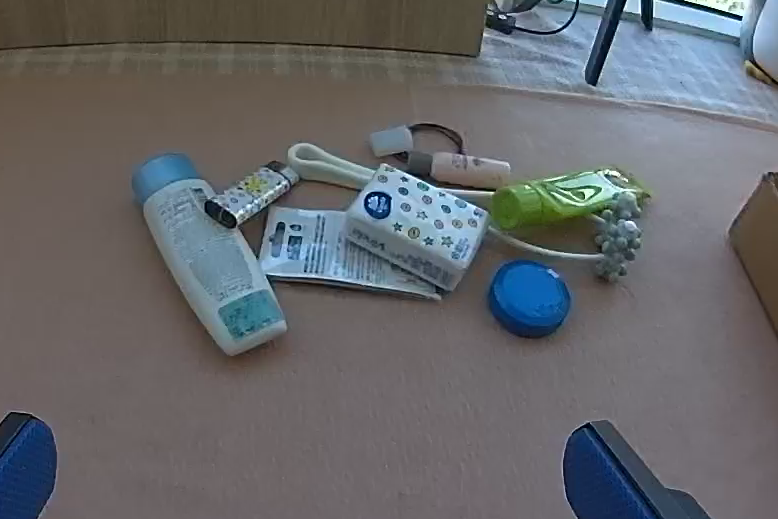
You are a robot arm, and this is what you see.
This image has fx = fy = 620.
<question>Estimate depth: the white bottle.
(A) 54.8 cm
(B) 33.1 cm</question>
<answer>(B) 33.1 cm</answer>
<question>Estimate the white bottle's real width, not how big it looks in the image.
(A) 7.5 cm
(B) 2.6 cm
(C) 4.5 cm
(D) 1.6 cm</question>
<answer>(C) 4.5 cm</answer>
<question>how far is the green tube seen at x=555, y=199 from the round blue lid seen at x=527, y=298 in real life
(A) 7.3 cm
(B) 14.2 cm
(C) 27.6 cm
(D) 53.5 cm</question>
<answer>(A) 7.3 cm</answer>
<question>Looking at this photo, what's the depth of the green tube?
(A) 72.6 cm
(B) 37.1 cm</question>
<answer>(B) 37.1 cm</answer>
